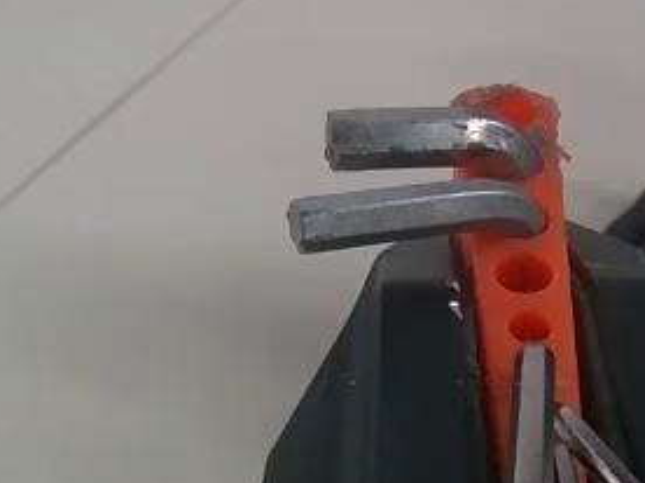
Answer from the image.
As the crow flies, the hex key holder near (510,318) to point (328,218) is 17 millimetres.
Point (454,222) has a depth from the camera of 75 millimetres.
Along the camera's viewing axis, the hex key holder near (510,318) is 73 millimetres out.
The additional distance from the camera to point (17,192), beyond point (316,400), is 214 millimetres.
